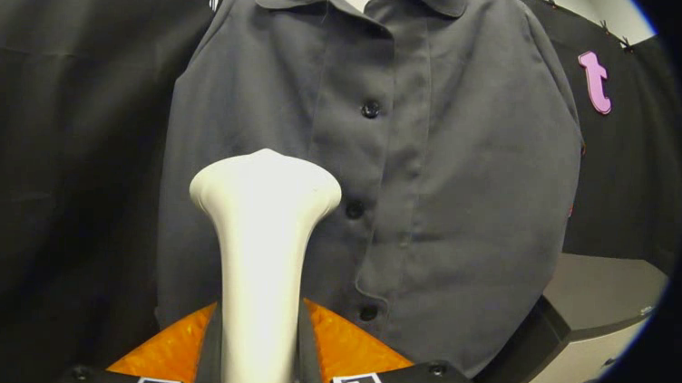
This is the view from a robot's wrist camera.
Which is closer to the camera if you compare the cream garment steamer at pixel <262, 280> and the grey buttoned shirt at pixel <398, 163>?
the cream garment steamer
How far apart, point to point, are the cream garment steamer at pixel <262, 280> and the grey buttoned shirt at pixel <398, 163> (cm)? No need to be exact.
approximately 16 centimeters
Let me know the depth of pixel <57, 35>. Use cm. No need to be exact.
approximately 34 centimeters
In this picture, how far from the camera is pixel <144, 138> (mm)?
approximately 701 millimeters
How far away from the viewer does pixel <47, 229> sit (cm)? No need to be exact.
approximately 42 centimeters
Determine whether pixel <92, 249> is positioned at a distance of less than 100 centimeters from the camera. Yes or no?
yes
